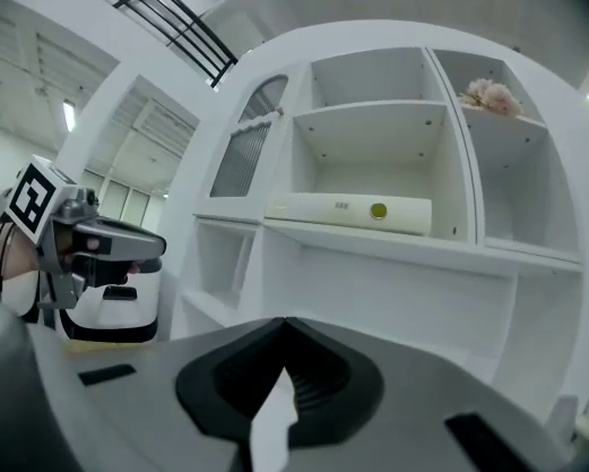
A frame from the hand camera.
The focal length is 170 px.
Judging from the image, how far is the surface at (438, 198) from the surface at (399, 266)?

191mm

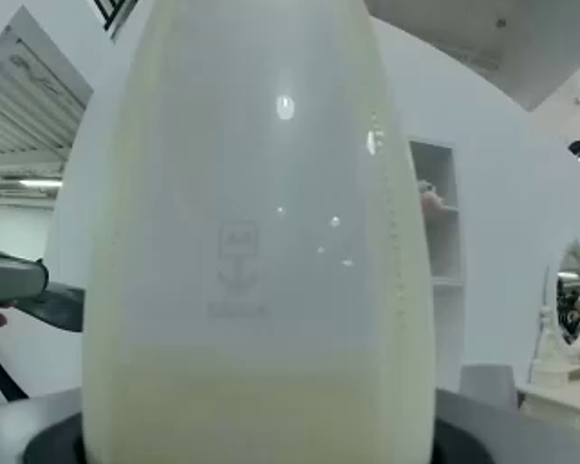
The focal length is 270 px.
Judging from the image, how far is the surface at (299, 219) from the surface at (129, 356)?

54mm

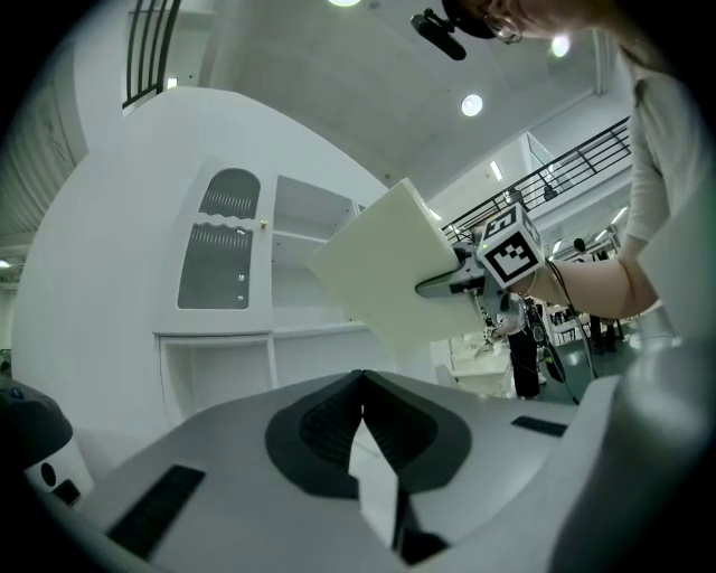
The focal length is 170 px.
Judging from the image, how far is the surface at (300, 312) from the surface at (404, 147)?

4820mm

